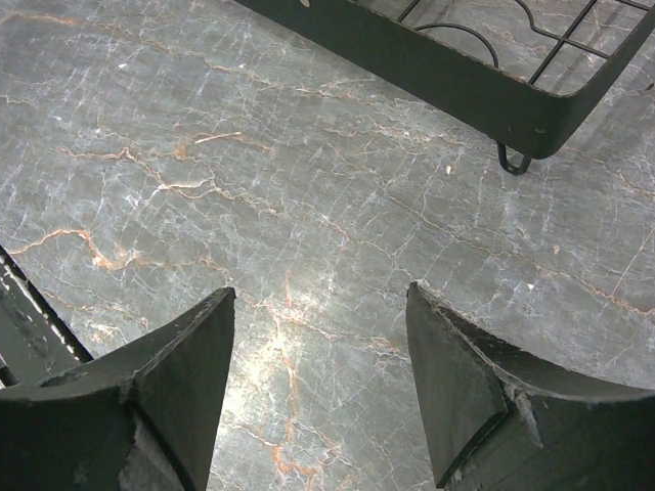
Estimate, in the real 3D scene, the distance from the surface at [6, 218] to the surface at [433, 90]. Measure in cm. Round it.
32 centimeters

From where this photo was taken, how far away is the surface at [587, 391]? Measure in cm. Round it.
It's 6 centimeters away.

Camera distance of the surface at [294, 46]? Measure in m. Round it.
About 0.31 meters.

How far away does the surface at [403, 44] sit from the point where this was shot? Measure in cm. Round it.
That's 22 centimeters.

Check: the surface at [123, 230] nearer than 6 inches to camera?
nope

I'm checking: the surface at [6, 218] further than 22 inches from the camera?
nope

